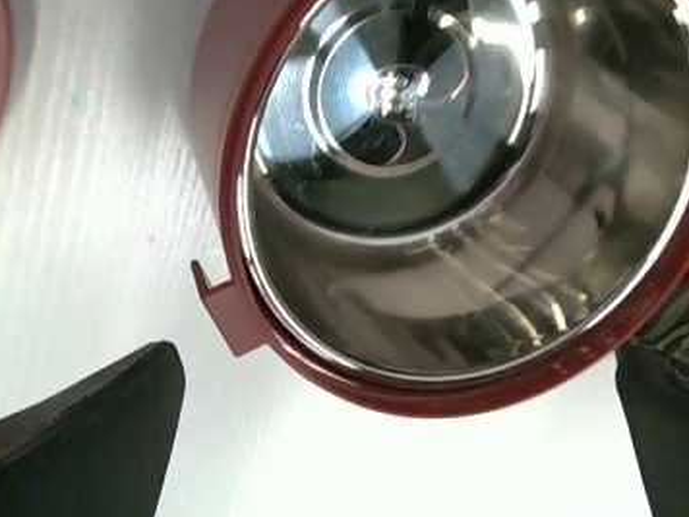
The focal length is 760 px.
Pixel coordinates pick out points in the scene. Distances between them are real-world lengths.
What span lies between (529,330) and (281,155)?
0.101 metres

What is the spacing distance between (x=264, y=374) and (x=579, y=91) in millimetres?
165

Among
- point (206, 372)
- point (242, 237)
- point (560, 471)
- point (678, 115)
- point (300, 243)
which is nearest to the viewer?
point (242, 237)

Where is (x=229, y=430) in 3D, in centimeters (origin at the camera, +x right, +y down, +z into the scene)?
(-4.8, 7.2, 32.1)

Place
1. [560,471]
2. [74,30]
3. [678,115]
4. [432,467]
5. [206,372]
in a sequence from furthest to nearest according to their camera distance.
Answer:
[560,471] → [432,467] → [206,372] → [74,30] → [678,115]

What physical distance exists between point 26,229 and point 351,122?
11.3cm

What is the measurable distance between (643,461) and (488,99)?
0.172 metres

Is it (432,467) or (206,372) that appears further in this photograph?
(432,467)

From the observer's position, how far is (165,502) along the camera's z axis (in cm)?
32.8

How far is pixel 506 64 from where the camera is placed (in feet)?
0.895

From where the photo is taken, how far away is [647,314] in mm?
225

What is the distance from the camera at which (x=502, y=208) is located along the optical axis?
280 millimetres

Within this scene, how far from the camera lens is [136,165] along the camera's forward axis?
25.7 centimetres

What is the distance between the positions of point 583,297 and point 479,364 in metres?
0.041

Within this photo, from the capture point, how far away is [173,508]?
331 millimetres

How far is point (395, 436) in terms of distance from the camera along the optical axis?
350 mm

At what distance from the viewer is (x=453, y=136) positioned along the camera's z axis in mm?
277

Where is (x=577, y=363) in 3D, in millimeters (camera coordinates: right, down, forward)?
(72, 32, 227)

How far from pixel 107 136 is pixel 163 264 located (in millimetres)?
50

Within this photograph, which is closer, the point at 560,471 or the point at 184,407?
the point at 184,407

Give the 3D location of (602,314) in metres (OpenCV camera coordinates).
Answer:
(0.081, 0.018, 0.230)

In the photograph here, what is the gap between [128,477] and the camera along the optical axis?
0.403 feet

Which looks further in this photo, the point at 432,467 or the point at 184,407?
the point at 432,467
